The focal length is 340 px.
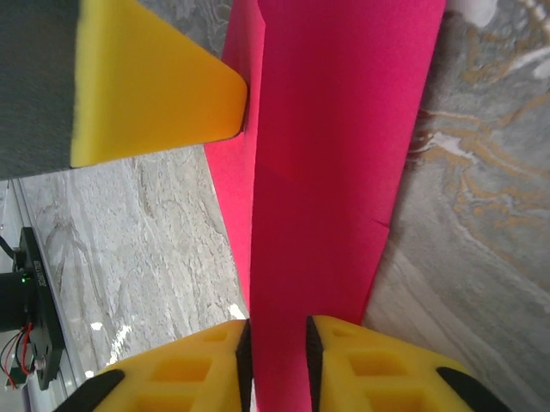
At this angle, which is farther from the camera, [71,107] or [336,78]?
[336,78]

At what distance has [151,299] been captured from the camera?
0.183m

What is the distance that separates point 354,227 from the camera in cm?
8.7

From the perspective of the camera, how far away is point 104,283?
9.23 inches

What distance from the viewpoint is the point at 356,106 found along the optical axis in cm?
8.5

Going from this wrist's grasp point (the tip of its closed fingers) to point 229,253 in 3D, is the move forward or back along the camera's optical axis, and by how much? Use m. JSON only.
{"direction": "forward", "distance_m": 0.042}

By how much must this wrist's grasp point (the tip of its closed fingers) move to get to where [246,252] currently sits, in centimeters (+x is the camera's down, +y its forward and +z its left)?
(-1.8, 3.1, 1.2)

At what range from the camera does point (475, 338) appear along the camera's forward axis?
73 mm

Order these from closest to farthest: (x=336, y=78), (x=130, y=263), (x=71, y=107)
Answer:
(x=71, y=107)
(x=336, y=78)
(x=130, y=263)

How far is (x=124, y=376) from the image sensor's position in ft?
0.204

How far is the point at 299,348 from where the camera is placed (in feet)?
0.310

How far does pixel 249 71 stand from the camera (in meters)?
0.090

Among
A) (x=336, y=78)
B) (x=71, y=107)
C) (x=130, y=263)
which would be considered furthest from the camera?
(x=130, y=263)

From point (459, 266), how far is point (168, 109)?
0.242 feet

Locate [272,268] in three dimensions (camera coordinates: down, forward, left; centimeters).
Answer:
(1.7, 9.0, 0.1)

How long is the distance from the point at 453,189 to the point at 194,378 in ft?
0.233

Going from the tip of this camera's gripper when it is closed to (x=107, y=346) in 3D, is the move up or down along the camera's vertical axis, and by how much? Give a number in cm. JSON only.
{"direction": "down", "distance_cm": 6.1}

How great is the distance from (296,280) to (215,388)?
1.48 inches

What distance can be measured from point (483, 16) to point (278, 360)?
0.100m

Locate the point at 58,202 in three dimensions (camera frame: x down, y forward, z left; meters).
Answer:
(-0.004, 0.331, 0.216)

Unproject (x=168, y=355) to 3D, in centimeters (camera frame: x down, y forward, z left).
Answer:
(3.2, 7.1, 2.3)

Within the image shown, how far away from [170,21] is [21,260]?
37.3 centimetres

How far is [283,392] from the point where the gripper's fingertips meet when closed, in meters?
0.020

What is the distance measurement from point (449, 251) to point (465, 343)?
0.021 meters

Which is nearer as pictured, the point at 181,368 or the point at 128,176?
the point at 181,368

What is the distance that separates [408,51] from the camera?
0.079m

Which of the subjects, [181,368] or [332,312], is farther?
[332,312]
